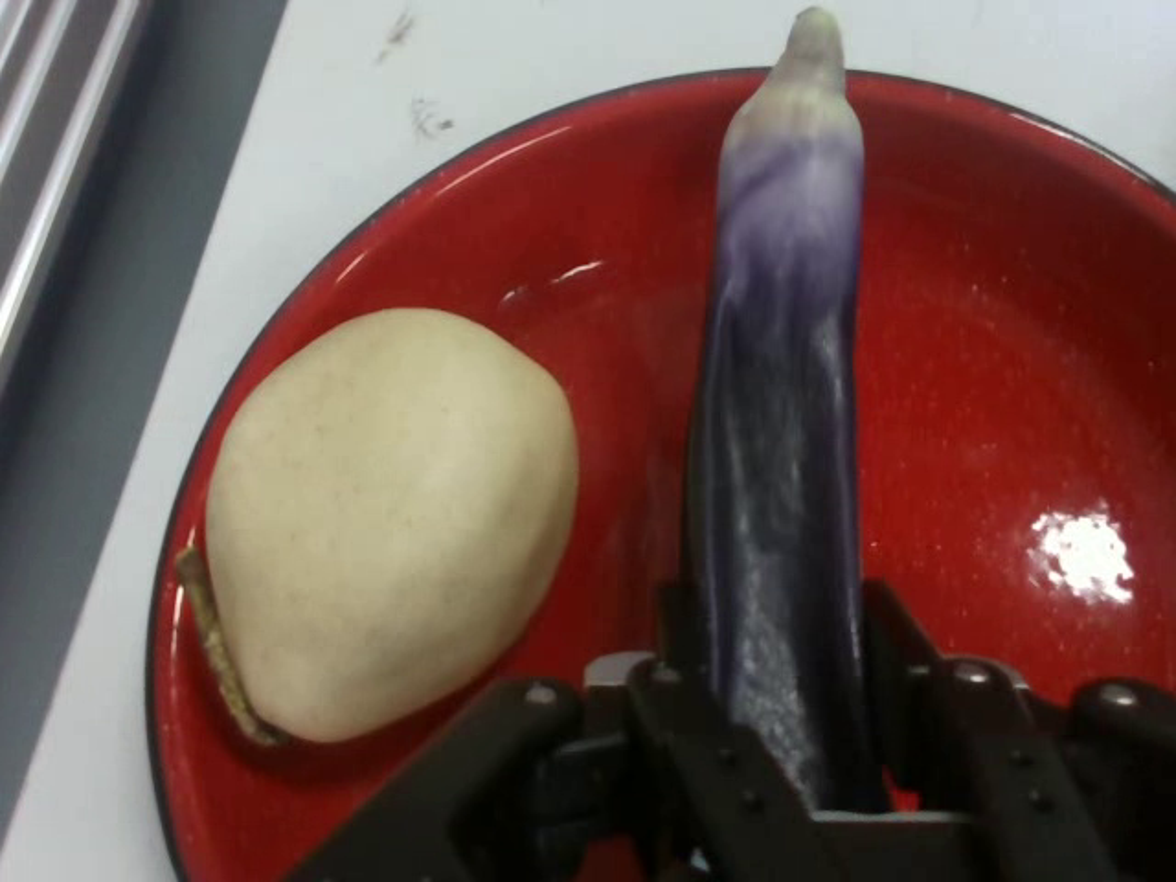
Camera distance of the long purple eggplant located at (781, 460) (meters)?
0.172 m.
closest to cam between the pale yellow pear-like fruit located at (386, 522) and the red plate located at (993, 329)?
The pale yellow pear-like fruit.
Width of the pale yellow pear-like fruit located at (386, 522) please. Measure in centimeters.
8.4 cm.
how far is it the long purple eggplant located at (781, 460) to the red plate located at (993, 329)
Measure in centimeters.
11.2 cm.
